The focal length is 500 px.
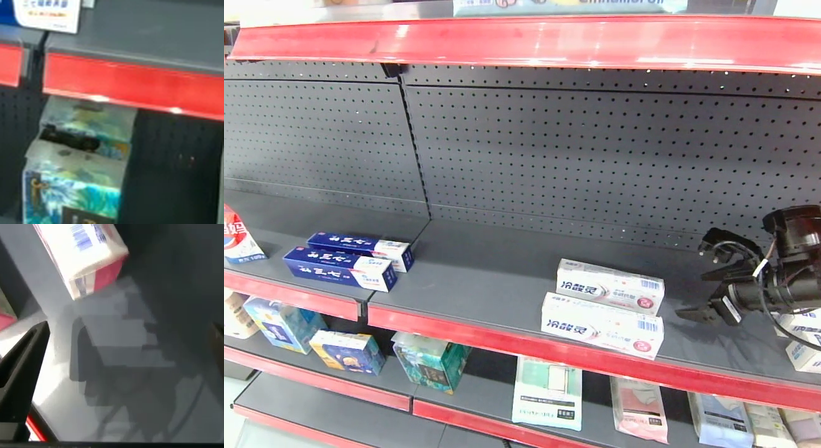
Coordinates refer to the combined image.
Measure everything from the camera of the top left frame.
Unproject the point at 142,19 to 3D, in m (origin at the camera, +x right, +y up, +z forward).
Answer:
(0.031, 0.099, 0.560)

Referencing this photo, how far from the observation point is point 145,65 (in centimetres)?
48.7

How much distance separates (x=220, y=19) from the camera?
57.6cm

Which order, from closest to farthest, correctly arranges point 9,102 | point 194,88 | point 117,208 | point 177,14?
point 194,88, point 177,14, point 117,208, point 9,102

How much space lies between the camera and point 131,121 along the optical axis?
75.8cm

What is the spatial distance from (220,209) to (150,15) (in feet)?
1.312

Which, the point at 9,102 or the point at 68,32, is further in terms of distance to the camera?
the point at 9,102

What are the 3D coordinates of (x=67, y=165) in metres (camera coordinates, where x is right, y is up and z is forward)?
(-0.058, -0.071, 0.654)

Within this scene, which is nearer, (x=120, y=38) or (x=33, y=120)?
(x=120, y=38)

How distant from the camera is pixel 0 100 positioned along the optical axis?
915 millimetres

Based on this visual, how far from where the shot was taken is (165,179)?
3.107 feet

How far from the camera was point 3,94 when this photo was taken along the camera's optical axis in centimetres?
90.7

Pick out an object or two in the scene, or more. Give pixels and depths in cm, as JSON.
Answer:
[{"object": "teal box", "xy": [76, 193], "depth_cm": 65.7}]

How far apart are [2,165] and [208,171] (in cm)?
38.4

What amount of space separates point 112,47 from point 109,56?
0.017m

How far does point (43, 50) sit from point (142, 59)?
0.327 feet

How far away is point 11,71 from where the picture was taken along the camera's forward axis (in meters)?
0.494

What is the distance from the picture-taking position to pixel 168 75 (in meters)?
0.487
